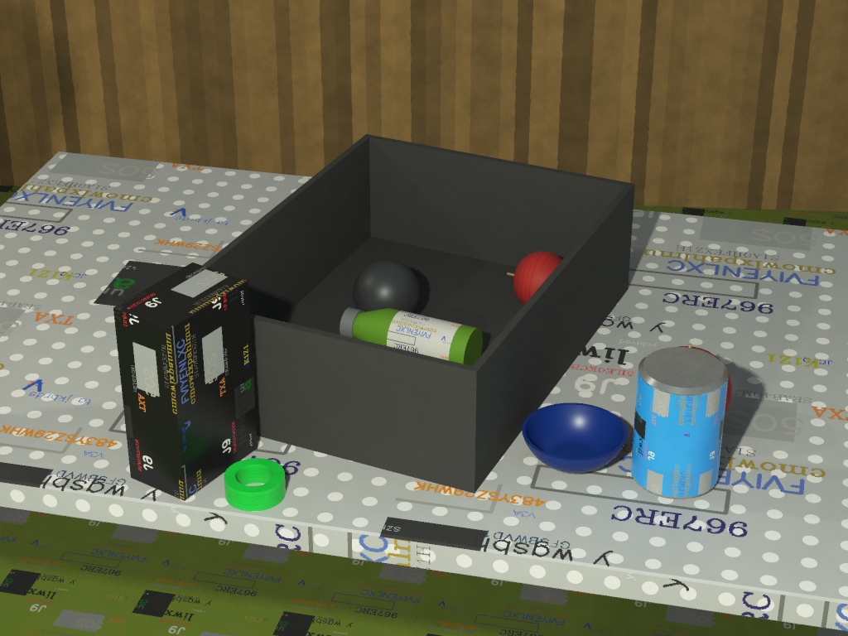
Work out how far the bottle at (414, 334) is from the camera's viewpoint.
5 feet.

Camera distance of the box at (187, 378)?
4 feet.

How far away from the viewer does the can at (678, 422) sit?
5 feet.

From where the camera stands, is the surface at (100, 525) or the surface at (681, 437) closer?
The surface at (681, 437).

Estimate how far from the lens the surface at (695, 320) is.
6 feet.

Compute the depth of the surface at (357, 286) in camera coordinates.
5 feet.

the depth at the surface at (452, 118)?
13 feet.

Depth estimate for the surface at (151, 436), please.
5 feet.

